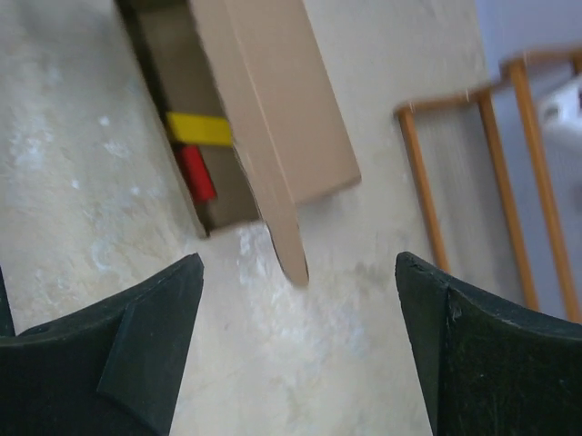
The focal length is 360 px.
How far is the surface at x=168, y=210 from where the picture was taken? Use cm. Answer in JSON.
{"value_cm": 38.0}
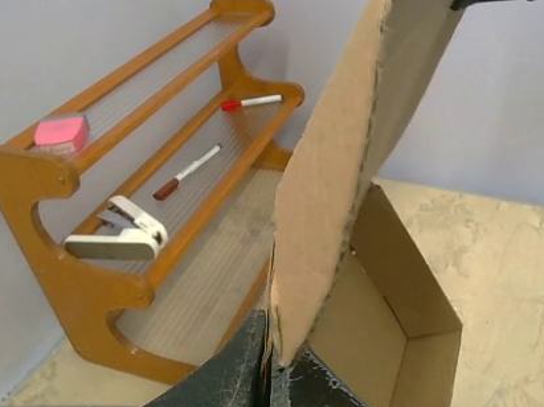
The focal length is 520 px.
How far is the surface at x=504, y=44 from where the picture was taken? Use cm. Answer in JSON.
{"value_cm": 76.2}
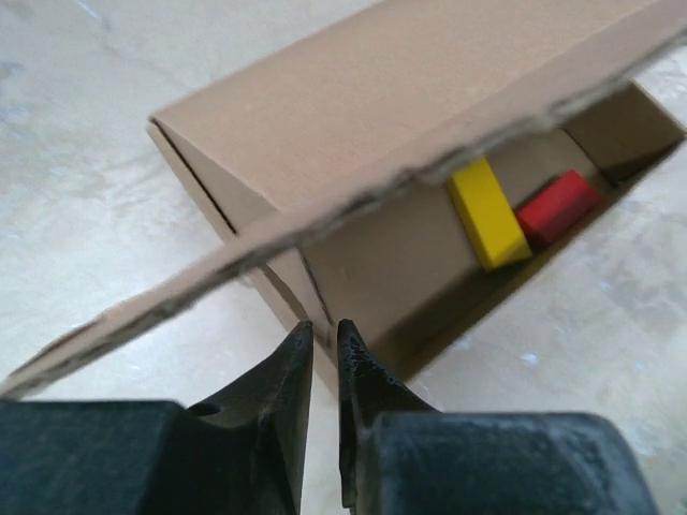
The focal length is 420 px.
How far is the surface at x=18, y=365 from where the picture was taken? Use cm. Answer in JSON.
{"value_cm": 23.2}
